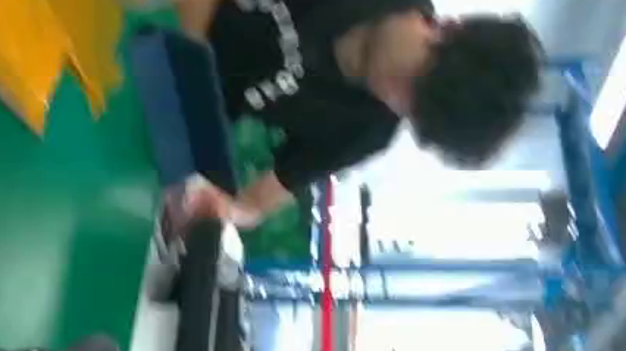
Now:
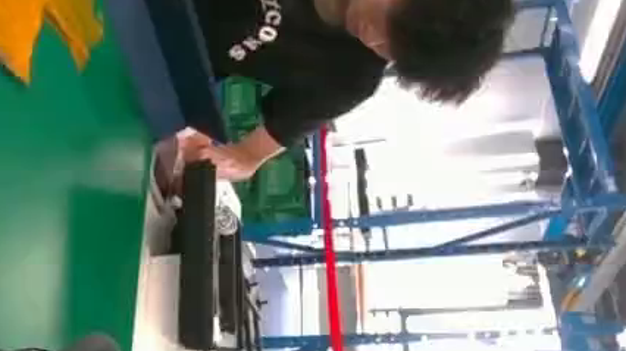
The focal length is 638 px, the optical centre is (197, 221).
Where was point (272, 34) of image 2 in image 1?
[293, 87]
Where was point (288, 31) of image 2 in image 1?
[309, 84]
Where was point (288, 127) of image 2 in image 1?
[298, 177]
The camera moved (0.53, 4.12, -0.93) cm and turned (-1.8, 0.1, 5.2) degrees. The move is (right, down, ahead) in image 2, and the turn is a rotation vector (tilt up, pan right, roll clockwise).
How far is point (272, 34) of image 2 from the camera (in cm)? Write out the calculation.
In image 1: (293, 87)
Lens distortion: small
With the camera's turn undone = (293, 87) rotated by (1.8, -0.1, -5.2) degrees = (279, 58)
Parallax in y = 58 − 34 = 24 px
Pixels from centre = 58 − 221 = -163 px
Depth = (focal length × move down − pixels from centre × move ahead) / parallax = (638 × 4.12 − (-163) × (-0.93)) / 24 = (2628.56 − 151.59) / 24 = 2476.97 / 24 = 103.2 cm
